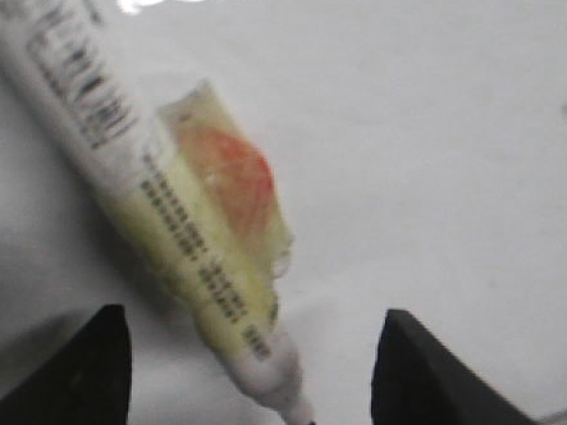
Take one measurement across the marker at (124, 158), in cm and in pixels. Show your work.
Real span ≈ 1.7 cm
Endpoints: (88, 182), (168, 131)
Span in pixels = √((168 − 88)² + (182 − 131)²) = 95 px
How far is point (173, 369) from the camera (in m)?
0.157
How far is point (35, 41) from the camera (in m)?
0.095
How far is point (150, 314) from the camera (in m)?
0.149
